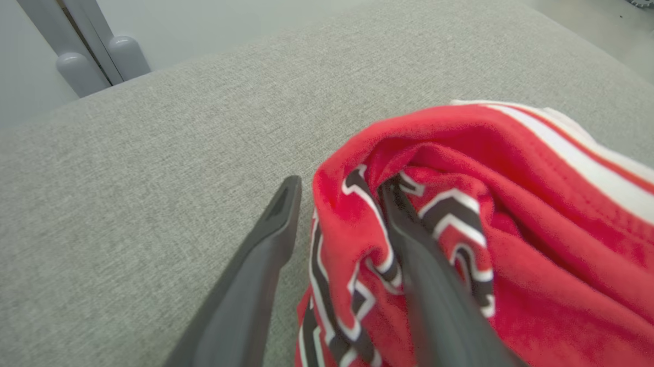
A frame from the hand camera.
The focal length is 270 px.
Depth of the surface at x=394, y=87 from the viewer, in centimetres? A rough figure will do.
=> 20 centimetres
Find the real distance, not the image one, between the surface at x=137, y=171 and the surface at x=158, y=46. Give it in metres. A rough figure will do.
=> 0.39 metres
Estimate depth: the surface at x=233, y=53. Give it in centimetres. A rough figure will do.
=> 21 centimetres
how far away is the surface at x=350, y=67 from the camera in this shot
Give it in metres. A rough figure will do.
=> 0.21 metres
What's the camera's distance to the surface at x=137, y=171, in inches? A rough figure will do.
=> 5 inches
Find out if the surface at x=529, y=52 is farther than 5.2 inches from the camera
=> yes
